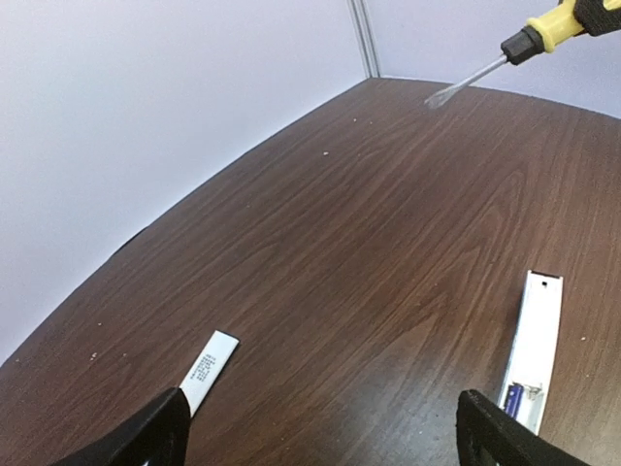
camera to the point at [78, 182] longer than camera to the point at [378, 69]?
No.

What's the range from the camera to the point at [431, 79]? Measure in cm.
65.0 centimeters.

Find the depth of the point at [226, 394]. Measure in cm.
23.8 centimeters.

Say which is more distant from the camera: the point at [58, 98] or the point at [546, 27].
The point at [58, 98].

